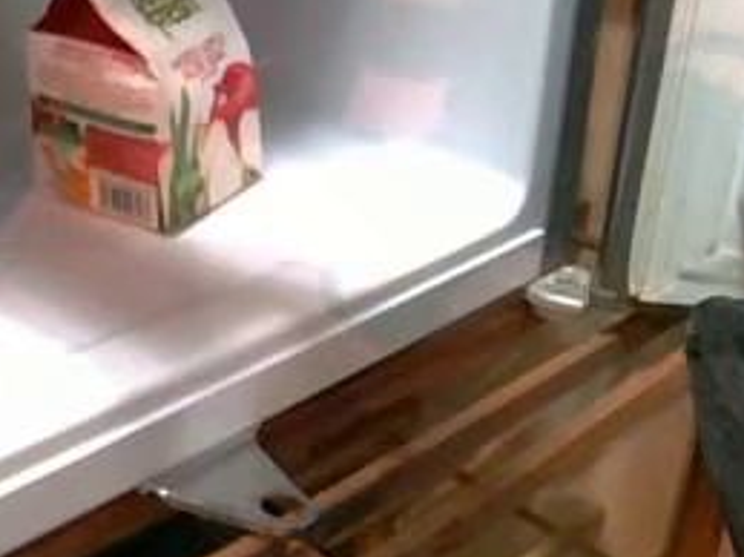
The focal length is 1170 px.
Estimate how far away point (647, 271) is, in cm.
44.2
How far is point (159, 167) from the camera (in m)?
0.422
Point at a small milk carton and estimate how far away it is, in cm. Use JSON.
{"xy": [142, 64], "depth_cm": 40.8}
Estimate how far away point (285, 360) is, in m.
0.383
